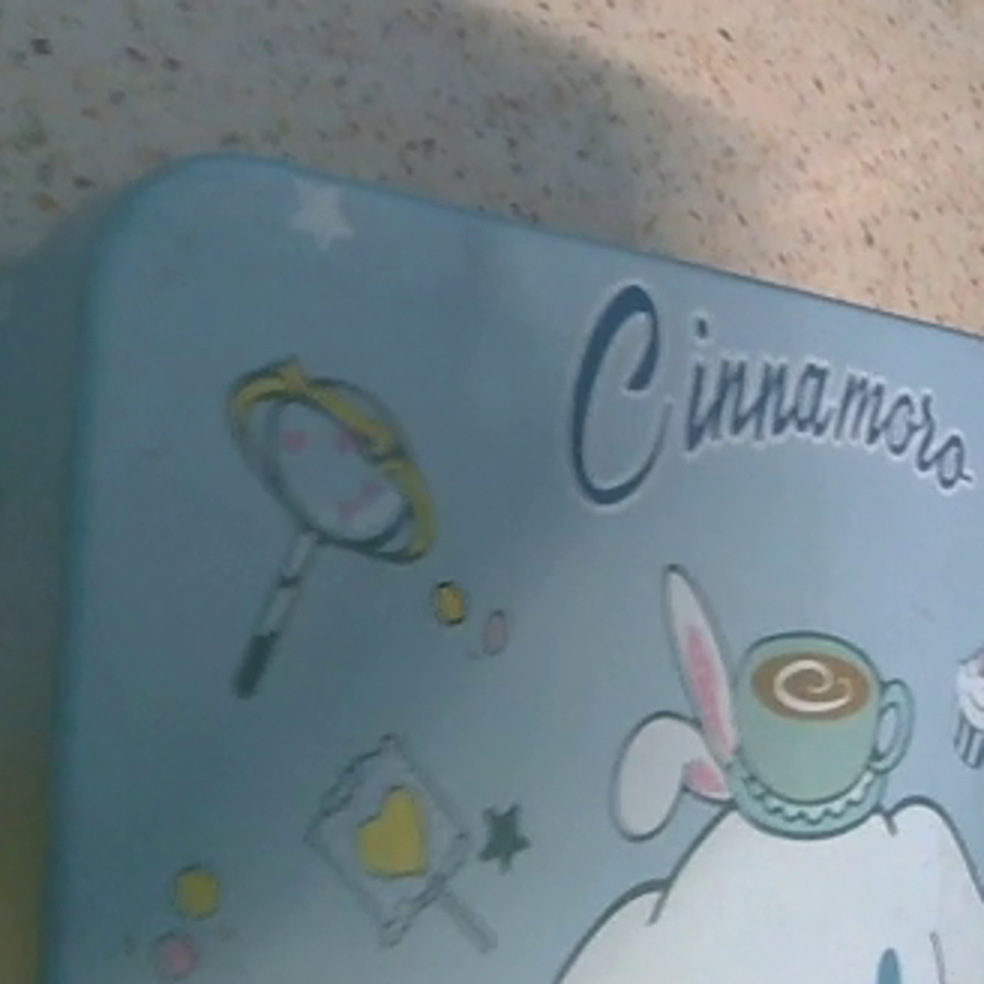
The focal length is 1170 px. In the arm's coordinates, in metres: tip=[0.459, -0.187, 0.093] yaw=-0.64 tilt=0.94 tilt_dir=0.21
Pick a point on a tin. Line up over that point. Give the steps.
Tin: pixel (475, 619)
Going straight down, the gripper lands at: (399, 768)
Offset right in the image ~ 0.008 m
Offset up in the image ~ 0.011 m
Image right, in the arm's axes = (cos(yaw), sin(yaw)) = (cos(-0.64), sin(-0.64)) = (0.802, -0.597)
Image up, in the arm's axes = (-sin(yaw), cos(yaw)) = (0.597, 0.802)
Move = offset right * image right + offset up * image up = 0.008 * (0.802, -0.597) + 0.011 * (0.597, 0.802) = (0.013, 0.004) m
Target = tip + move = (0.459, -0.187) + (0.013, 0.004) = (0.472, -0.183) m
Length of the move = sqrt(0.013**2 + 0.004**2) = 0.014 m
Lined up before the move (within 0.02 m)? 0.014 < 0.02, so yes
